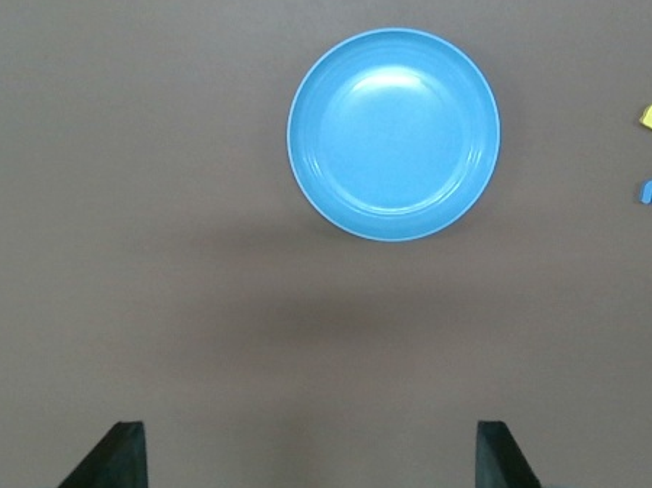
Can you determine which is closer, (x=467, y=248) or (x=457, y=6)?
(x=457, y=6)

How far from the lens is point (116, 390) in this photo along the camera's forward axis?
61.9 centimetres

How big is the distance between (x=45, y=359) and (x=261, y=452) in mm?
253

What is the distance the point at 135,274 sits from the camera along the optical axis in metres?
0.585

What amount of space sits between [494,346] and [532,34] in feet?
1.033

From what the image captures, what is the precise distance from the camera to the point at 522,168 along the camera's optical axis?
54.1 cm

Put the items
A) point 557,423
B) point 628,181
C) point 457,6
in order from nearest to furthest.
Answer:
point 457,6 → point 628,181 → point 557,423

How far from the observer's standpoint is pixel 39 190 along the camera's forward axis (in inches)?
22.31

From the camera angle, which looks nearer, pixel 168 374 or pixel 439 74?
pixel 439 74

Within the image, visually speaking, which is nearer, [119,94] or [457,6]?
[457,6]

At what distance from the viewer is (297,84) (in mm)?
529

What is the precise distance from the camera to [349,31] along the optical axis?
1.688 feet

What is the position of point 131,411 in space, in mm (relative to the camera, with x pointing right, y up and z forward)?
(-212, -183, 625)

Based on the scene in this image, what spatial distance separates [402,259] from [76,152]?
0.339 meters

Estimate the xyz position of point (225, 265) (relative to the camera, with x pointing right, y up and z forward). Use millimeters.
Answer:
(-102, -22, 578)

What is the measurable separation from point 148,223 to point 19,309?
0.171 m

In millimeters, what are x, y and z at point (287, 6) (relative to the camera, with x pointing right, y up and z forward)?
(-35, 220, 511)

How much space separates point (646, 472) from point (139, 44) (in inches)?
27.57

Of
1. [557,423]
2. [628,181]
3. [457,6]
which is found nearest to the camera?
[457,6]

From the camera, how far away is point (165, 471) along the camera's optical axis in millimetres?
643

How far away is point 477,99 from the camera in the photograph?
0.507 metres

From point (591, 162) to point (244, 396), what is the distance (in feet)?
1.416

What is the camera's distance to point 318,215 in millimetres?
560
